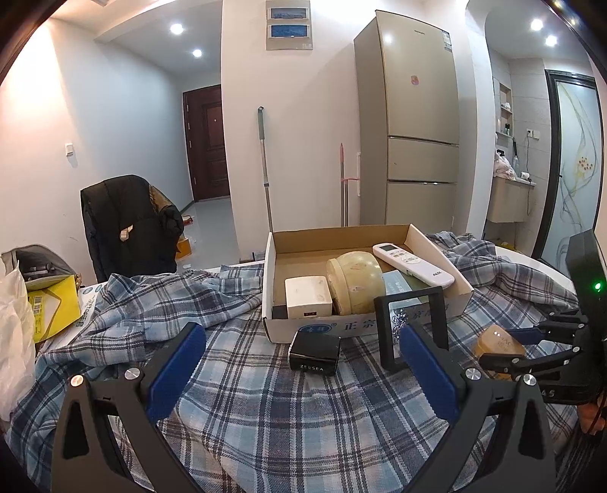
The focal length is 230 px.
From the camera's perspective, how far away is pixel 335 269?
221 millimetres

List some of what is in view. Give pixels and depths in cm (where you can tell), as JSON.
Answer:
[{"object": "black jacket", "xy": [129, 224], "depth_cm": 103.2}, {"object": "small black box", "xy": [315, 353], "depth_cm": 18.0}, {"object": "white charger", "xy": [307, 296], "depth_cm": 22.9}, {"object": "yellow box", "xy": [49, 311]}]

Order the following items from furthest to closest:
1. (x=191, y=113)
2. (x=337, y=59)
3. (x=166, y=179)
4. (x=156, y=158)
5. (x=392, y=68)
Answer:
1. (x=191, y=113)
2. (x=166, y=179)
3. (x=156, y=158)
4. (x=337, y=59)
5. (x=392, y=68)

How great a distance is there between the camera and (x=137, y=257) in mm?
1081

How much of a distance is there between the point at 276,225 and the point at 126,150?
193.0 centimetres

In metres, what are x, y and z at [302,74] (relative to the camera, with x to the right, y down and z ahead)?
(-0.006, -1.229, 1.232)

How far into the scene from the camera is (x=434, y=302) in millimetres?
199

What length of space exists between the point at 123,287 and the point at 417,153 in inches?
54.10

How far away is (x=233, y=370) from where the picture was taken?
0.20 metres

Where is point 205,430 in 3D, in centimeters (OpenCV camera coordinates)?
(-7.2, 12.7, 12.3)

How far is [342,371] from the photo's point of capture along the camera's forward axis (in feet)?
0.62

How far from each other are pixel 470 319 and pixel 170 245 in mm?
1452

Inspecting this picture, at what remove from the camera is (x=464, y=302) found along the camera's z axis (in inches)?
8.80

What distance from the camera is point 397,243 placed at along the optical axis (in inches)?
15.00

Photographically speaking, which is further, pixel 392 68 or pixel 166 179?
pixel 166 179

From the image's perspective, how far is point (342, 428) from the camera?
141 mm

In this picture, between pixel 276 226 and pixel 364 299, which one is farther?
pixel 276 226

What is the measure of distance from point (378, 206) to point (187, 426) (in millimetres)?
1411
